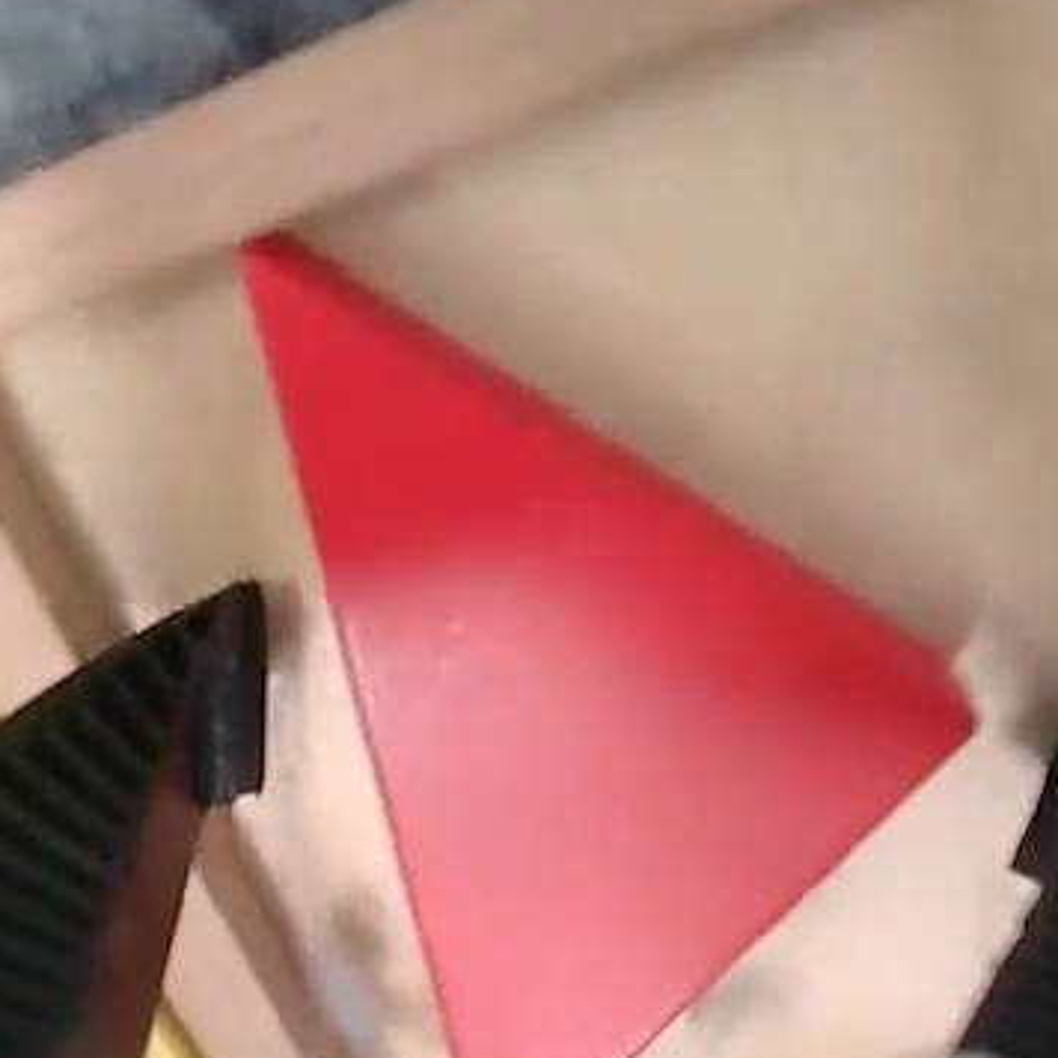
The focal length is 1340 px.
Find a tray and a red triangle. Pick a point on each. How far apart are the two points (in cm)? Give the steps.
Tray: at (566, 31), depth ≈ 9.3 cm
Red triangle: at (566, 652), depth ≈ 11.1 cm
Gap across the image ≈ 4.7 cm
Depth gap = 11.1 - 9.3 = 1.8 cm
Straight-line distance = √(gap across the image² + depth gap²) = √(4.7² + 1.8²) = 5.0 cm
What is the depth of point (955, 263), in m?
0.10
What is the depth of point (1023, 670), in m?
0.12
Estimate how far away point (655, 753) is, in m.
0.11
